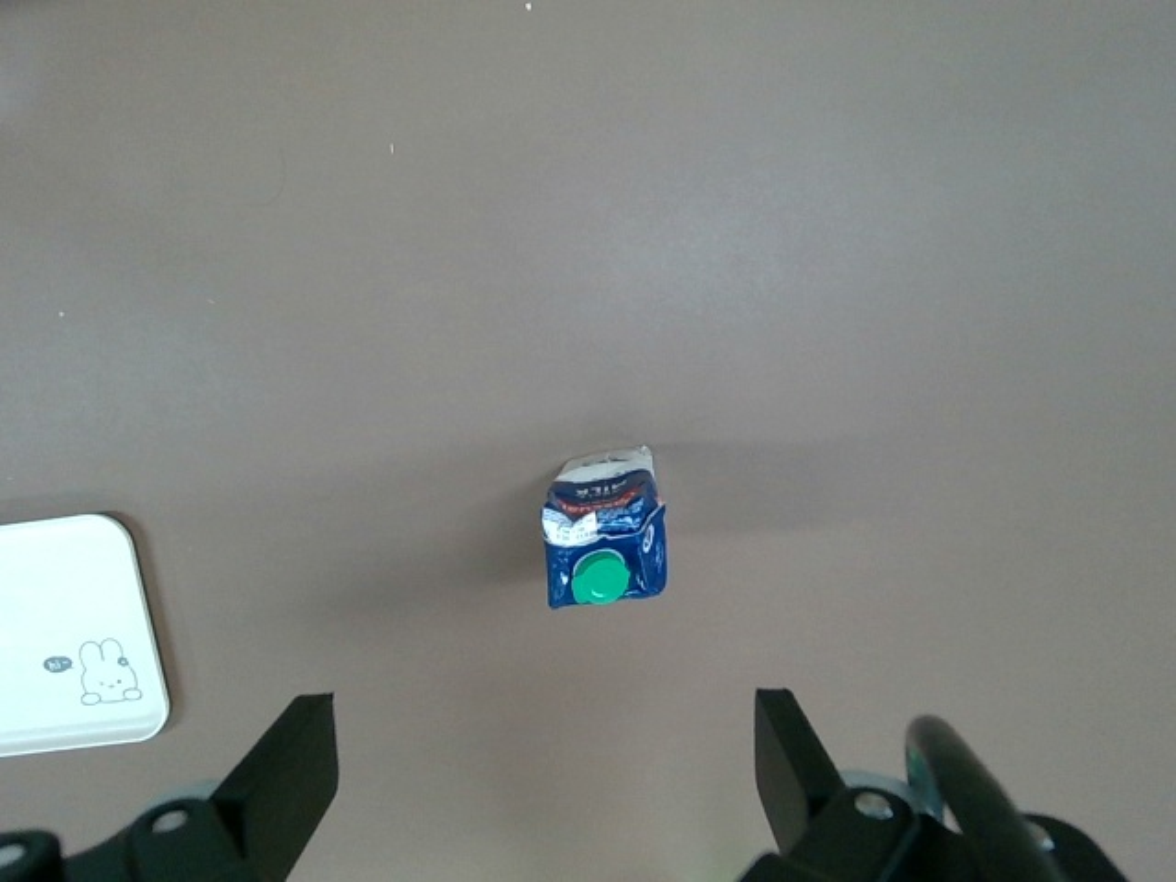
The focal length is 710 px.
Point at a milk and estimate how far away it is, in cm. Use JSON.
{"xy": [605, 542], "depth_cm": 41.8}
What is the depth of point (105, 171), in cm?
59.6
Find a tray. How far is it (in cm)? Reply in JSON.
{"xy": [76, 590], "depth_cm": 64.7}
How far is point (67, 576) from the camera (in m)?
0.645
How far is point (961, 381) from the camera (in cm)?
58.9
